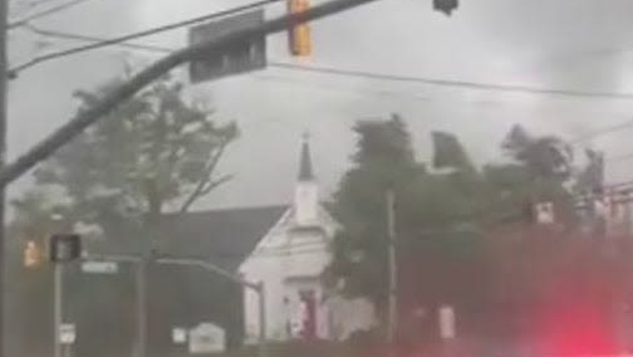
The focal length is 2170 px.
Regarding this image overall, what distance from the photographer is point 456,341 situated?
2588cm

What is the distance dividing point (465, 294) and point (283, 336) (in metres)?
9.56

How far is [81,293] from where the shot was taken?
13.2 metres

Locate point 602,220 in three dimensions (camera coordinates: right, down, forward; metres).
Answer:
(3.28, 0.48, 24.87)

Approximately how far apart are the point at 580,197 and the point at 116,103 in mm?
9049

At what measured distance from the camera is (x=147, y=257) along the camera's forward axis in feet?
53.1

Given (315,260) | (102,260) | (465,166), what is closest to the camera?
(102,260)

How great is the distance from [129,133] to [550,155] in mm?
7509

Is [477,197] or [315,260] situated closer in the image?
[315,260]

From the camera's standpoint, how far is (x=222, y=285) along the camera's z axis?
16.5m

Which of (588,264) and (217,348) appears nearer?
(217,348)

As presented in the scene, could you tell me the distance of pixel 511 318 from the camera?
2636 centimetres

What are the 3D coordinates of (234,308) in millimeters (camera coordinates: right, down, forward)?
(-621, 983, 16441)

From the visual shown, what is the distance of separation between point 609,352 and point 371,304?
1253 cm

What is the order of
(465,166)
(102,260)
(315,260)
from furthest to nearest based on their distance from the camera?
(465,166)
(315,260)
(102,260)

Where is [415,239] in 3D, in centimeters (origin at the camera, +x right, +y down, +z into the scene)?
(111, 69, 2446)

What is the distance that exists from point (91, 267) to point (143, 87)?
415 centimetres

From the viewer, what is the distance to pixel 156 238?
16136 millimetres

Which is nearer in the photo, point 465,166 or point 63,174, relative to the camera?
point 63,174

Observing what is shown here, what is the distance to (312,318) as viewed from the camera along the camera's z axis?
63.7 feet

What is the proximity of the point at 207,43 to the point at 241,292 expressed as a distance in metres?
2.56

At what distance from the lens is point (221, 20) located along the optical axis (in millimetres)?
18324

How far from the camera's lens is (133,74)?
701 inches
